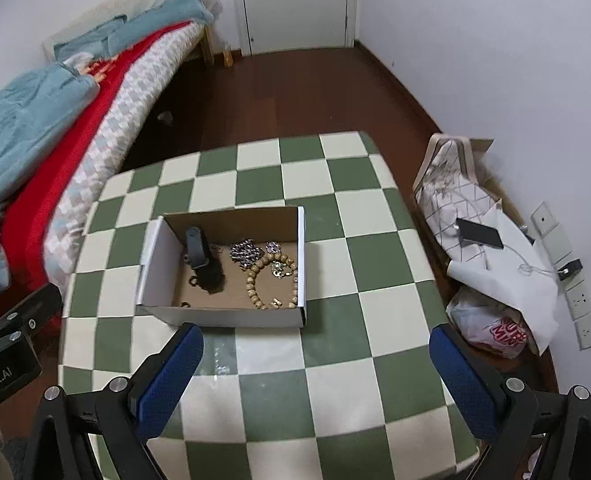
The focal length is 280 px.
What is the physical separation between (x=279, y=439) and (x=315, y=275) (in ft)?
0.660

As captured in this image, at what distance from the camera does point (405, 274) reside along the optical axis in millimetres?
330

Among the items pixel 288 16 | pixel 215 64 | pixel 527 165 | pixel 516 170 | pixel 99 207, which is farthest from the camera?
pixel 215 64

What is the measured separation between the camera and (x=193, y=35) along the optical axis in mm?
1195

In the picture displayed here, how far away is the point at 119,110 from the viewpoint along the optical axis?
2.131 ft

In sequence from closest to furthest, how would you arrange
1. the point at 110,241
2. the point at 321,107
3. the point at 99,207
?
the point at 110,241
the point at 99,207
the point at 321,107

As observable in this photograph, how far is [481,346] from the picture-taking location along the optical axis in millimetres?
597

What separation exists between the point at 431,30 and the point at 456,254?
1.053 metres

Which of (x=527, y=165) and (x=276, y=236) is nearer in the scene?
(x=276, y=236)

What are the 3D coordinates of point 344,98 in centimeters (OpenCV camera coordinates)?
(25.9, -79.3, 137.8)

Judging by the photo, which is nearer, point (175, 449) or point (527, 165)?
point (175, 449)

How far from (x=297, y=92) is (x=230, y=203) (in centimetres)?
130.7

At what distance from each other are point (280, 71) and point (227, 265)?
1.758 meters

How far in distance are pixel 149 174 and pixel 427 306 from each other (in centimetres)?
52.0

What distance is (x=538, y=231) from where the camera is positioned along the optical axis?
22.87 inches

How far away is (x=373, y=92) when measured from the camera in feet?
4.647

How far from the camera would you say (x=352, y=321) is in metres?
0.304

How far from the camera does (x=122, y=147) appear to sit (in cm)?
60.6

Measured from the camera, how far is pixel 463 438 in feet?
0.685

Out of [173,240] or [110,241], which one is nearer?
[173,240]

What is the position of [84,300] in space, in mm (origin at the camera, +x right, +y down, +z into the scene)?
(-341, 92, 337)

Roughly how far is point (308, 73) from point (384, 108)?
0.626m

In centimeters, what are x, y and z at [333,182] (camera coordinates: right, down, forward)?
(5.8, -8.9, 42.1)
